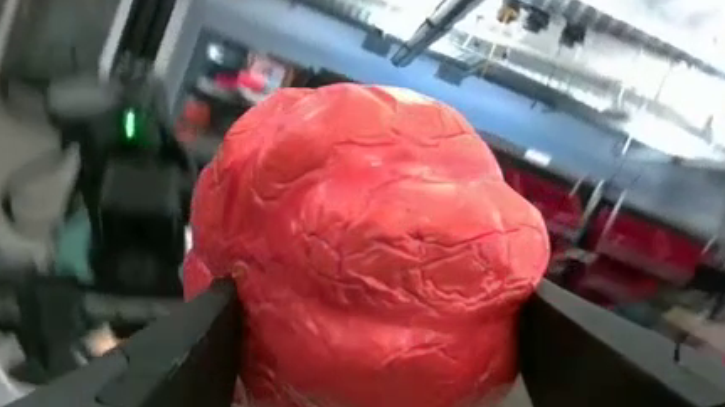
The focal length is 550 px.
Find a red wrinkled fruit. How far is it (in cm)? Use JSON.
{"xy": [364, 224], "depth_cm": 9.3}
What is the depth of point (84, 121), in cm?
33.5
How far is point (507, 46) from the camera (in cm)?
419.3
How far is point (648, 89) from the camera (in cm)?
411.5
